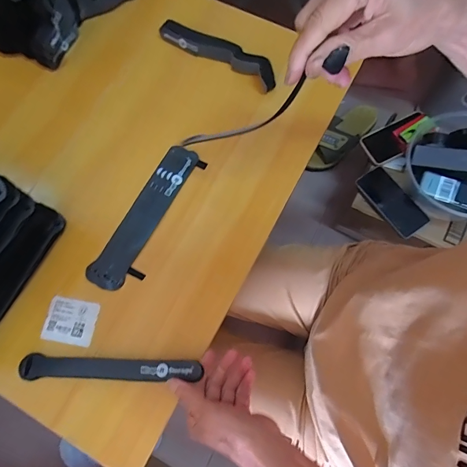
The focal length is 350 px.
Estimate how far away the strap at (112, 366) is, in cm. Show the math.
Edge pixels: (18, 366), (203, 368)
Actual size ≈ 19.9 cm
Size in the image = sqrt((203 - 18)^2 + (368 - 366)^2) = 185 px
Depth = focal length * actual size / size in the image = 350 * 19.9 / 185 = 37.6 cm
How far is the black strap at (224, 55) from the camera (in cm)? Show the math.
Edge pixels: (163, 24), (275, 81)
Actual size ≈ 17.6 cm
Size in the image = sqrt((275 - 163)^2 + (81 - 24)^2) = 126 px
Depth = focal length * actual size / size in the image = 350 * 17.6 / 126 = 48.9 cm
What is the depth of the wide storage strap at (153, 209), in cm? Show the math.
Edge pixels: (193, 151), (99, 287)
Actual size ≈ 20.6 cm
Size in the image = sqrt((193 - 99)^2 + (287 - 151)^2) = 165 px
Depth = focal length * actual size / size in the image = 350 * 20.6 / 165 = 43.7 cm
